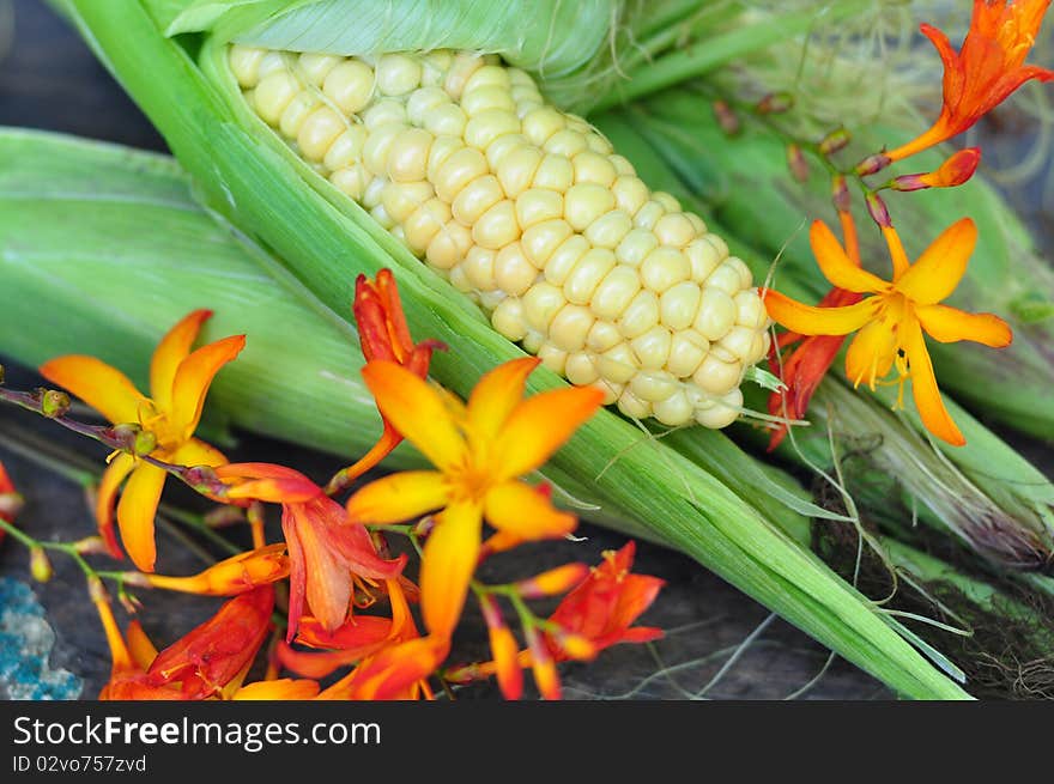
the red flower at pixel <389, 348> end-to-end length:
1.6 inches
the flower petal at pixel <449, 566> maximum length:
1.0 inches
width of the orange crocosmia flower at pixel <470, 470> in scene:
2.1 inches
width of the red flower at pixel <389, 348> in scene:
0.7 inches
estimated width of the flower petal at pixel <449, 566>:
0.4 inches
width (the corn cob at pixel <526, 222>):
1.8 inches
